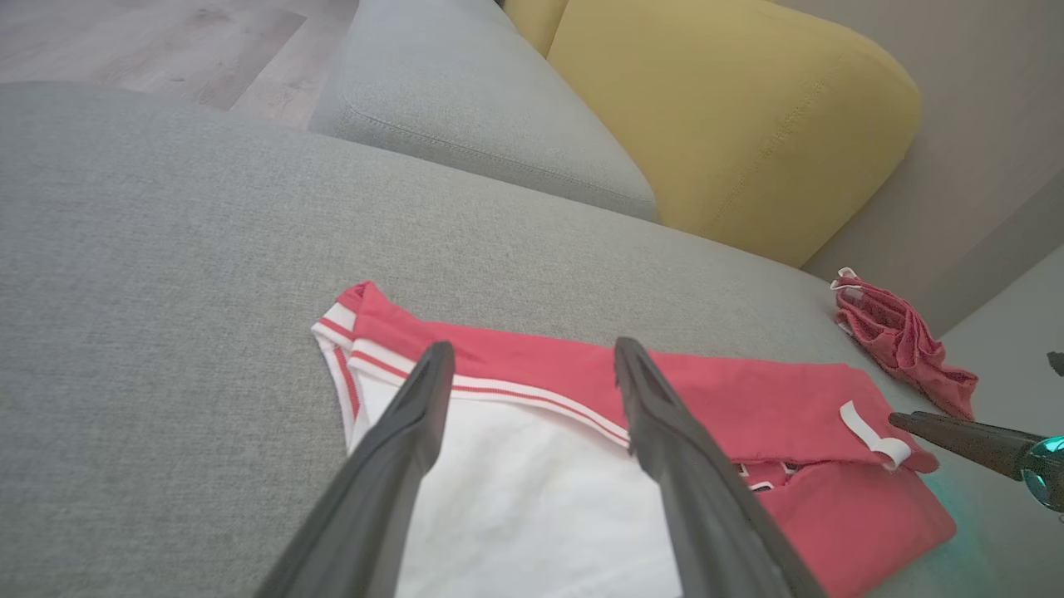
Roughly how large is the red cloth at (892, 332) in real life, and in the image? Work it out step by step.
True span ≈ 19.8 cm
Edge pixels: (837, 278), (972, 410)
Apparent span = √((972 - 837)² + (410 - 278)²) = 189 px
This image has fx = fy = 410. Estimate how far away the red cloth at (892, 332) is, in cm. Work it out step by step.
Distance = focal length × true span / apparent span = 410 × 19.8 / 189 = 43.0 cm
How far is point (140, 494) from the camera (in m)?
0.132
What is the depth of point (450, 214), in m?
0.322
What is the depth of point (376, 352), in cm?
18.5
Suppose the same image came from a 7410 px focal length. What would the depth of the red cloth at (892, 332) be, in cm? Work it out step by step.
Distance = focal length × true span / apparent span = 7410 × 19.8 / 189 = 776.3 cm
